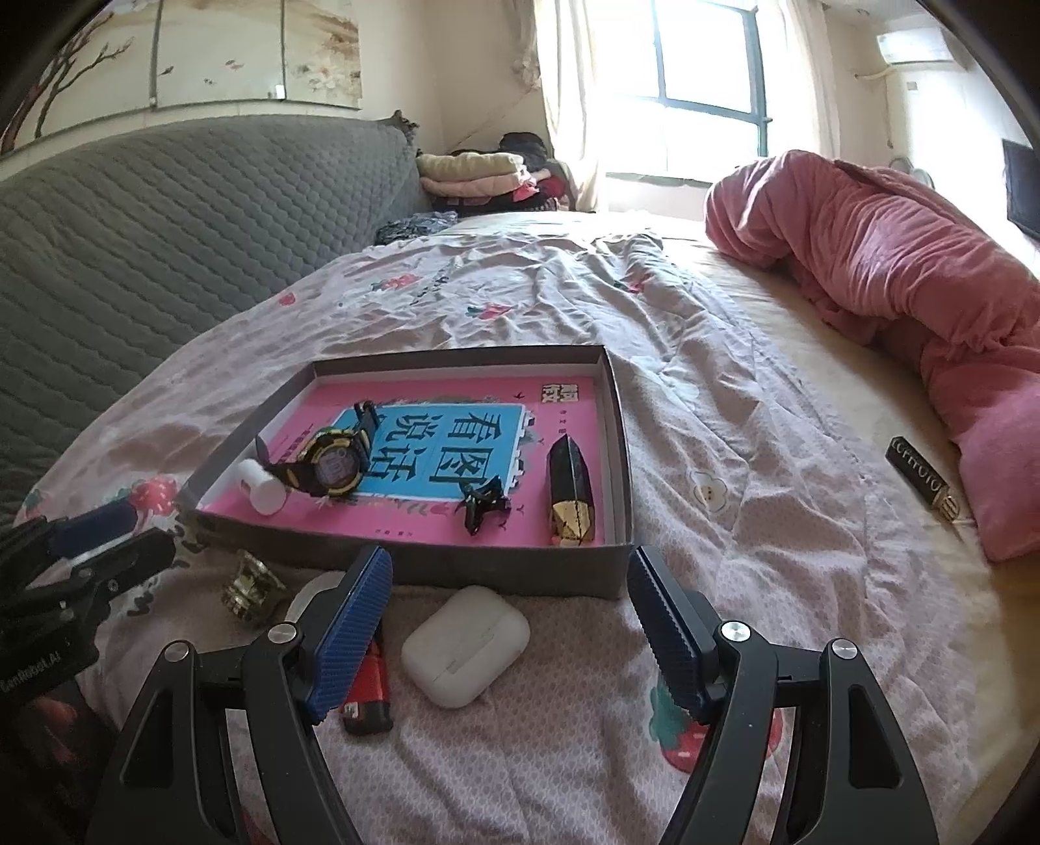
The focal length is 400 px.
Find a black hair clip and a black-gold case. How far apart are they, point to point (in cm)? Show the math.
Black hair clip: at (483, 506), depth ≈ 22.1 cm
Black-gold case: at (571, 485), depth ≈ 21.1 cm
Difference in the image plane ≈ 4.9 cm
Depth difference = 22.1 − 21.1 = 1.0 cm
Straight-line distance = √(difference in the image plane² + depth difference²) = √(4.9² + 1.0²) = 5.0 cm
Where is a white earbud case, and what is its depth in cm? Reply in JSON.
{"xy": [465, 645], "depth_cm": 16.0}
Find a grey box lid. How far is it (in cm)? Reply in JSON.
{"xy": [520, 571], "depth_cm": 17.8}
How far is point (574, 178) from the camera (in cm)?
210.0
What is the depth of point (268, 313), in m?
0.637
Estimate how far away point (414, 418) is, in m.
0.322
